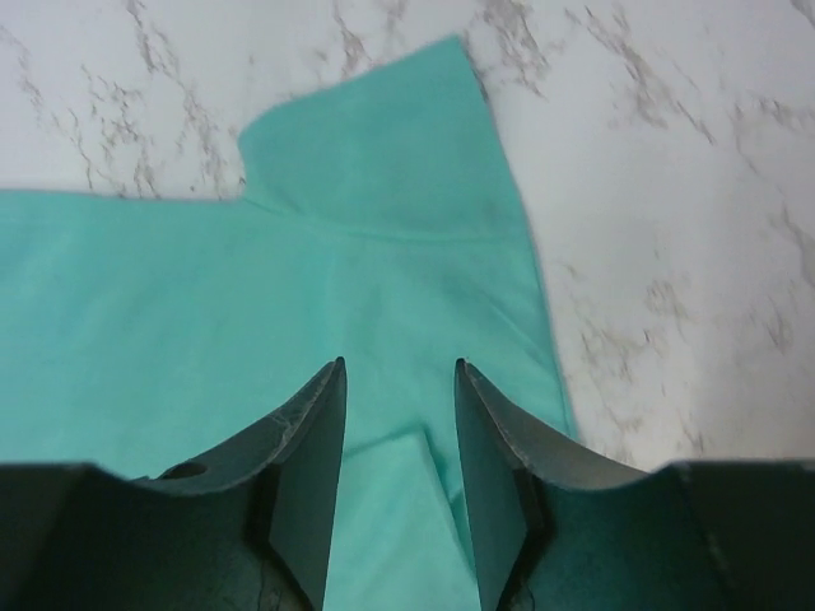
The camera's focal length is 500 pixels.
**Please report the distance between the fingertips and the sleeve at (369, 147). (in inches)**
8.4 in.

